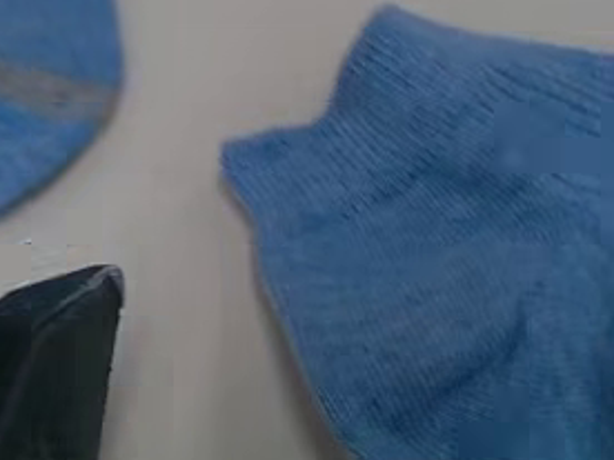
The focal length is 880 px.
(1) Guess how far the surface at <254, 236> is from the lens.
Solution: 13.6 cm
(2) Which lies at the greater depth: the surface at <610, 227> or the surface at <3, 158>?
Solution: The surface at <3, 158>
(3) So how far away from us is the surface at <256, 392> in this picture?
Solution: 12.0 cm
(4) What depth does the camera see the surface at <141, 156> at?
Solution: 15.4 cm
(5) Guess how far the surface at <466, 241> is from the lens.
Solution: 12.2 cm
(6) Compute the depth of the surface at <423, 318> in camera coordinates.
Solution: 11.4 cm
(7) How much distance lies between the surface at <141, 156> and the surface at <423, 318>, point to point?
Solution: 6.4 cm
